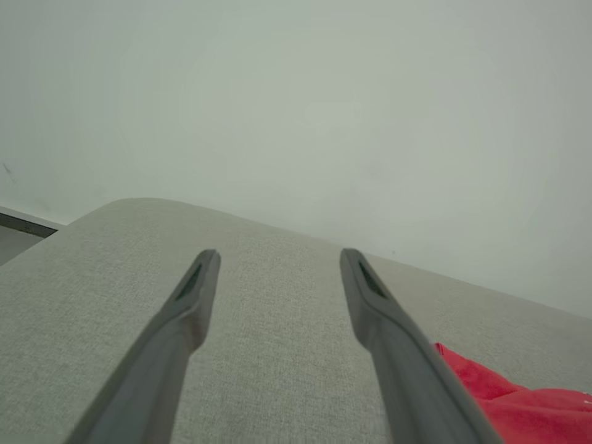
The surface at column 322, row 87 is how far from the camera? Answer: about 64.5 cm
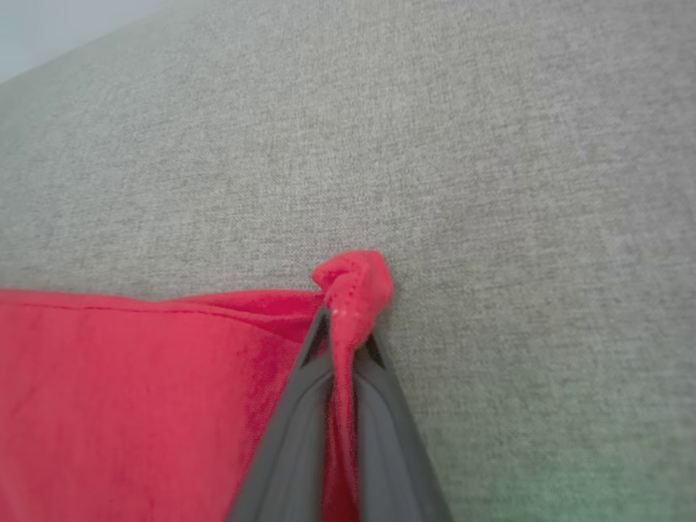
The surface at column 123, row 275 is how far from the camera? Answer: about 13.5 cm
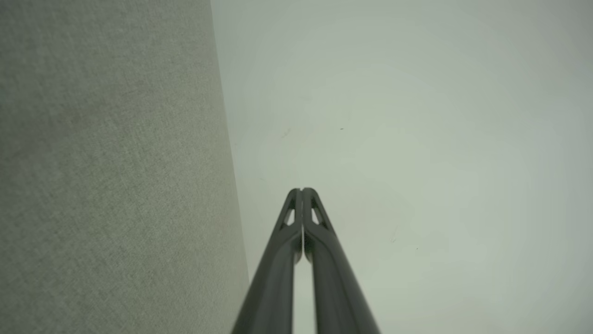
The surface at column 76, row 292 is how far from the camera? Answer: about 11.7 cm
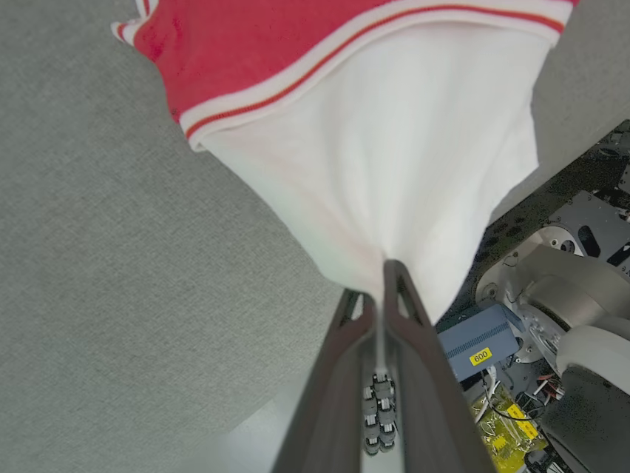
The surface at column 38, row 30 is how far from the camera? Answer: about 20.7 cm
